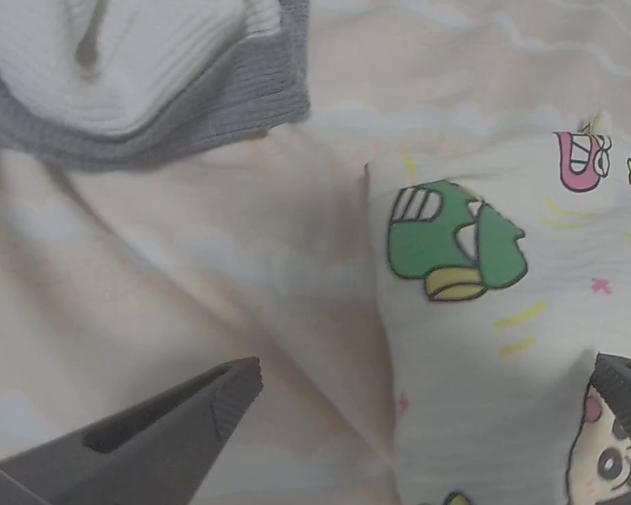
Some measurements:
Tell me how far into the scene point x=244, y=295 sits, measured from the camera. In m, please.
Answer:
0.117 meters
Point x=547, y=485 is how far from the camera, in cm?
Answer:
7.0 centimeters
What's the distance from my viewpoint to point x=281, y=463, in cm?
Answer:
10.4 centimeters
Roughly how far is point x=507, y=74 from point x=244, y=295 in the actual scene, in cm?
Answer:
17.6 centimeters
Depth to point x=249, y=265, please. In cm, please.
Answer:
11.9 centimeters
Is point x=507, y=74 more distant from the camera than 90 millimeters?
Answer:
Yes
